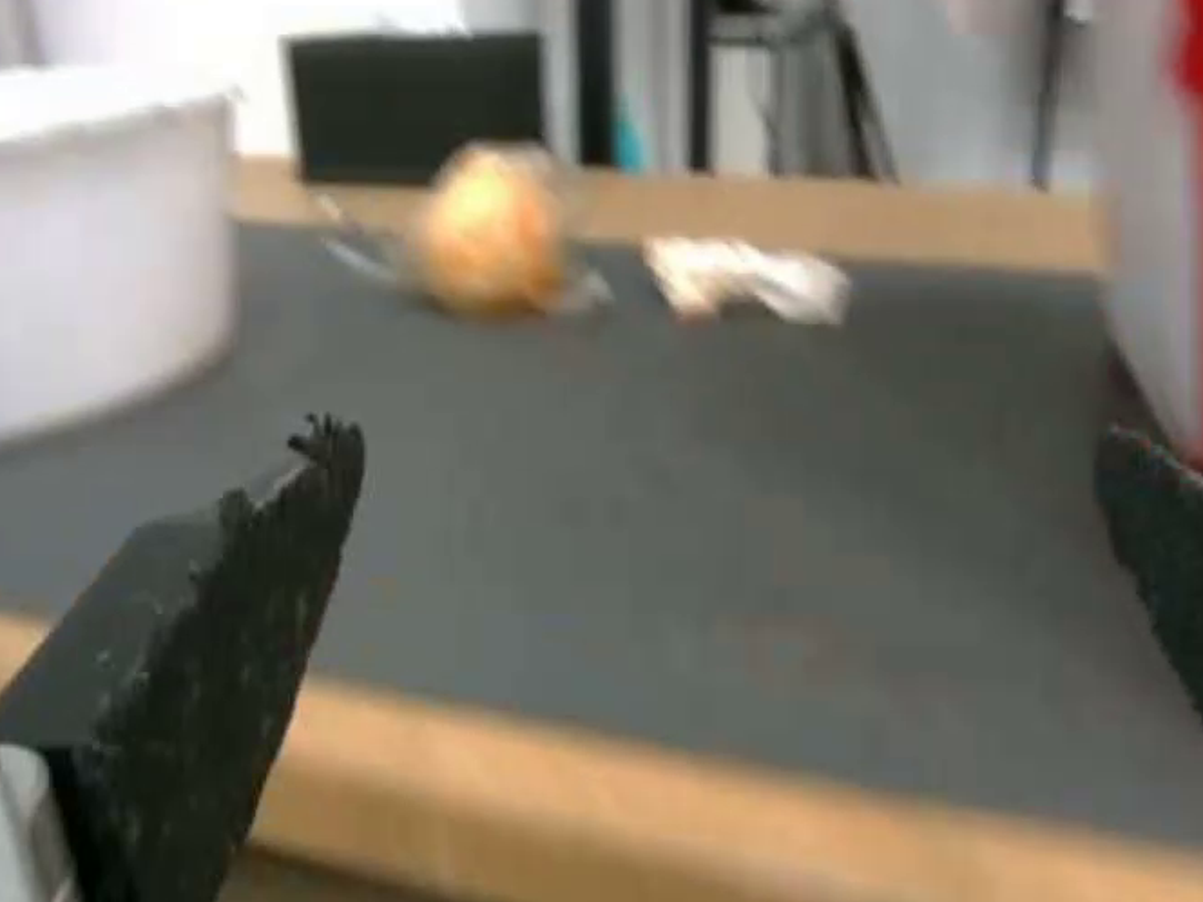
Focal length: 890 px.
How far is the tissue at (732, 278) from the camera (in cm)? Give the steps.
Actual span ≈ 10.8 cm
Opposite edges: (653, 273), (850, 286)
Span in pixels = √((850 − 653)² + (286 − 273)²) = 197 px
Distance = focal length × actual span / span in pixels = 890 × 10.8 / 197 = 48.8 cm
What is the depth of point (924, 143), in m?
2.97
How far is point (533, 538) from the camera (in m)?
0.30
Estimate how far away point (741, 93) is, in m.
1.94
